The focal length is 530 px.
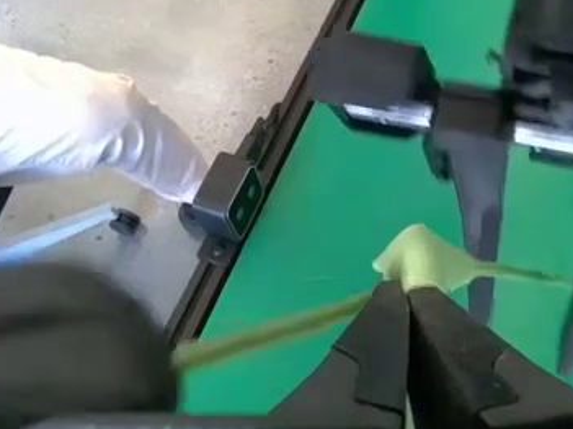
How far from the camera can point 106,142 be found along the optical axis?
32.59 inches

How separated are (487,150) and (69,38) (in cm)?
156.9

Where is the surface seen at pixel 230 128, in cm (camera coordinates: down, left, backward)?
(-21.8, 13.5, -136.0)

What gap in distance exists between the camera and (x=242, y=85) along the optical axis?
55.43 inches

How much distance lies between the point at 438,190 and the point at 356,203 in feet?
0.208

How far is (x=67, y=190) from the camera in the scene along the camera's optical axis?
4.405 ft

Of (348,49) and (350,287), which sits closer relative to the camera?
(348,49)

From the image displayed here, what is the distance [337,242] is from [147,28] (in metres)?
1.313

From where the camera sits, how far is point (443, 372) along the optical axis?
0.230 ft

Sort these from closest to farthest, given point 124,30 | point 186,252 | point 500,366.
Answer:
point 500,366
point 186,252
point 124,30

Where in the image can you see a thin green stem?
(283, 325)

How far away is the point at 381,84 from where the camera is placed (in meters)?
0.178

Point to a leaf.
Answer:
[431,261]

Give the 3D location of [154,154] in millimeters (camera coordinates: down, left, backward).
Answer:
(-103, 221, -930)

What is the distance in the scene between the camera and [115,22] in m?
1.531

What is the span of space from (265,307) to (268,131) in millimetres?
140

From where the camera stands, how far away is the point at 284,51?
1443 mm

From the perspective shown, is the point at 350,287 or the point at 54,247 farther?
the point at 54,247

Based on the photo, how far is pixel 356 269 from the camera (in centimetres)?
37.5
